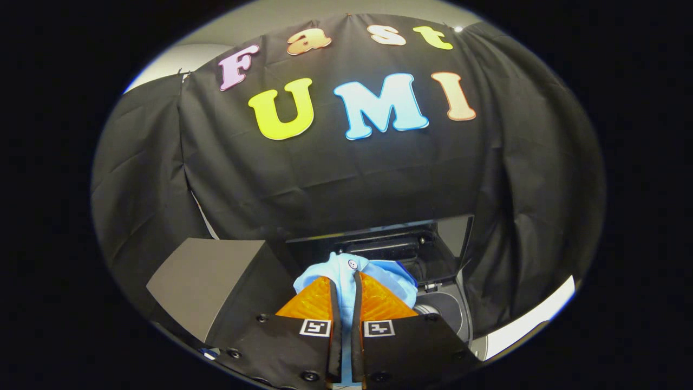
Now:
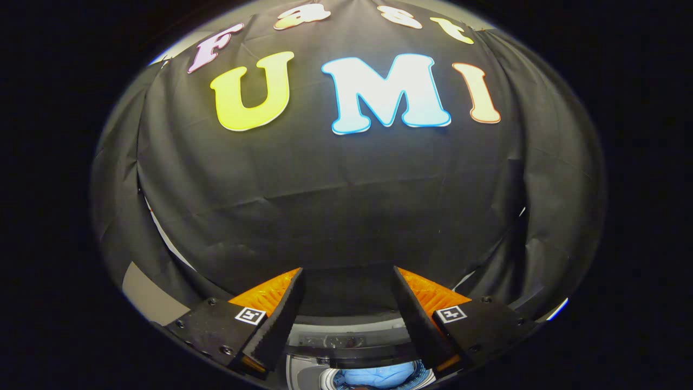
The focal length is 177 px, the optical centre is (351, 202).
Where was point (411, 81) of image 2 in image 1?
[397, 97]
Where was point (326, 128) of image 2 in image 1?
[342, 135]
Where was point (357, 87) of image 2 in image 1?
[359, 105]
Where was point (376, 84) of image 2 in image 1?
[373, 102]
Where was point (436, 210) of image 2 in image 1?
[428, 191]
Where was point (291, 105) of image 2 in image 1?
[315, 120]
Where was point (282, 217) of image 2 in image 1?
[313, 201]
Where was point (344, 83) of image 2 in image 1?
[351, 102]
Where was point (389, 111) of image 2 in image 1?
[383, 121]
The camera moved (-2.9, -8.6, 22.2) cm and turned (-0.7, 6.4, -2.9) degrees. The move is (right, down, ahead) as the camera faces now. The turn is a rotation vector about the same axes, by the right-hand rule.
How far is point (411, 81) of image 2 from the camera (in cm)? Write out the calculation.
Same point in image 1: (397, 97)
Lens distortion: too large to triangulate
Estimated depth ≈ 38.4 cm
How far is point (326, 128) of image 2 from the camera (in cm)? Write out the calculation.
Same point in image 1: (342, 135)
Lens distortion: too large to triangulate
Estimated depth ≈ 46.5 cm
